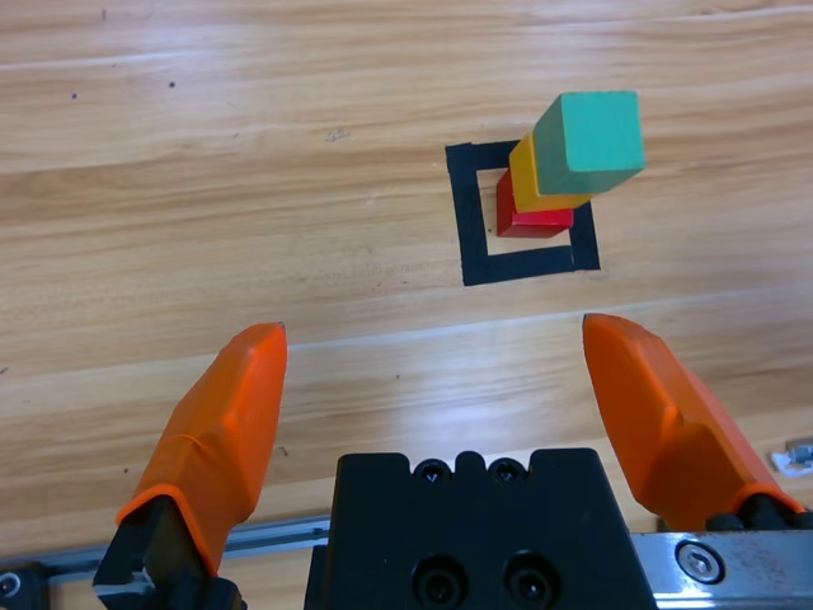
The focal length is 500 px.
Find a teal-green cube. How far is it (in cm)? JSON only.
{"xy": [588, 139], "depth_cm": 24.5}
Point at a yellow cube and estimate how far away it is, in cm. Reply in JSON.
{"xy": [529, 200], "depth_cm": 29.6}
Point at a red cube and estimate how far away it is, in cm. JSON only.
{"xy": [549, 223], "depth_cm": 32.3}
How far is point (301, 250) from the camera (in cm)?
34.9
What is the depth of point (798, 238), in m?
0.377
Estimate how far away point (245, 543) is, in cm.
31.7
